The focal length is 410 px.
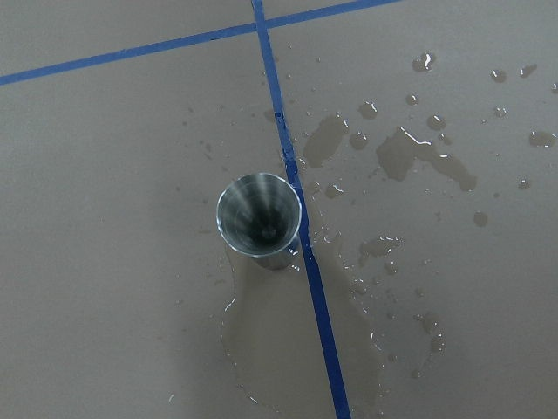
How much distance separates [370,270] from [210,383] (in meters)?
0.155

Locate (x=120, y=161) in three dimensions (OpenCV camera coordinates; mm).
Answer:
(-142, -45, 362)

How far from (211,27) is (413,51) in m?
0.191

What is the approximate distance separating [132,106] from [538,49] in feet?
1.221

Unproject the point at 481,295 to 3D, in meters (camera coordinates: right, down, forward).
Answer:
(0.159, 0.066, 0.318)

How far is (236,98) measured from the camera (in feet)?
1.214

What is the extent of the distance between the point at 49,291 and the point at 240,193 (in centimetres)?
21.3

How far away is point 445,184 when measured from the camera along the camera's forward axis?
341 millimetres

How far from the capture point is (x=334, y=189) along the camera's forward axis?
34.5 centimetres

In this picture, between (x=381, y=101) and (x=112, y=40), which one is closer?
(x=381, y=101)

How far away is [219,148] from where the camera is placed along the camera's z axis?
360 mm

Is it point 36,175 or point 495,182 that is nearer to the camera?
point 495,182

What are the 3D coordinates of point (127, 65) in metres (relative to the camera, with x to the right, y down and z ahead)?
(-0.144, -0.139, 0.385)

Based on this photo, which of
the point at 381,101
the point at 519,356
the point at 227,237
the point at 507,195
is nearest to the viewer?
the point at 227,237

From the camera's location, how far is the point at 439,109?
0.356 metres

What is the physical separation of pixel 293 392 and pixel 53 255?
0.756 ft

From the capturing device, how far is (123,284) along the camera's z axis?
1.106 ft

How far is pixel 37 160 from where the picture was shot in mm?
368

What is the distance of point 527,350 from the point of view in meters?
0.307

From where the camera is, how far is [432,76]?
1.193 ft

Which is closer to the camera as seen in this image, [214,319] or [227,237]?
[227,237]

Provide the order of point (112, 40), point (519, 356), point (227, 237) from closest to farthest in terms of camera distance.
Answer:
point (227, 237) → point (519, 356) → point (112, 40)

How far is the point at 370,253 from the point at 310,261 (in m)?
0.049
